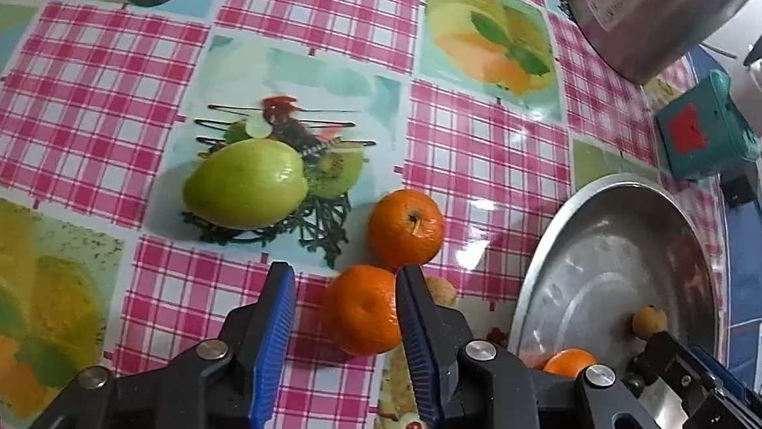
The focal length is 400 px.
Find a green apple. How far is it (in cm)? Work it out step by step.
Position in the image: (252, 183)
Edges: (183, 201), (303, 171)
Size in the image = √((303 - 183)² + (201 - 171)²) = 124 px
True size ≈ 5.4 cm
Distance from the camera = focal length × true size / size in the image = 400 × 5.4 / 124 = 17.4 cm
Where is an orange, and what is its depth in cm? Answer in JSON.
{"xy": [357, 311], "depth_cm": 15.6}
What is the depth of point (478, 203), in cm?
22.1
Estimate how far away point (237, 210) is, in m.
0.163
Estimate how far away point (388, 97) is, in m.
0.232
